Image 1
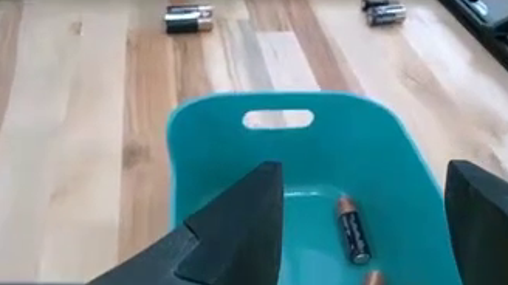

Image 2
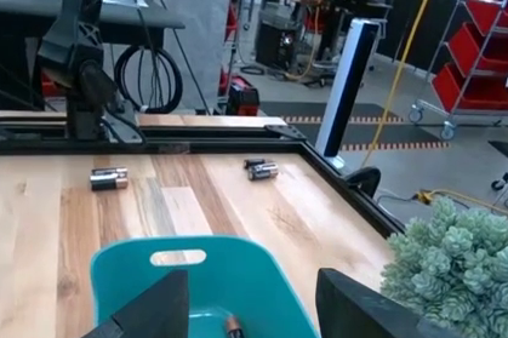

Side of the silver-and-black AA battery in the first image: right.
